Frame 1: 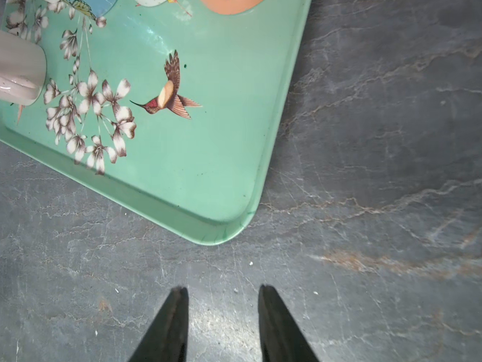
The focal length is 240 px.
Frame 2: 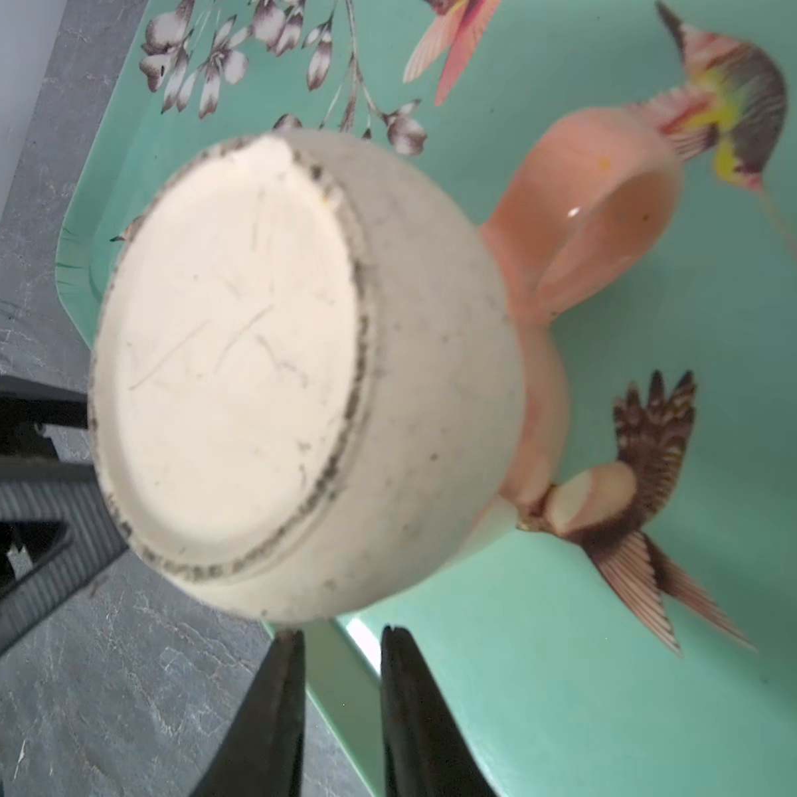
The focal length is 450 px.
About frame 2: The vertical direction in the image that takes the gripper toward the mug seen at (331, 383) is up.
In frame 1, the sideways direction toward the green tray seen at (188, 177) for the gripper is left.
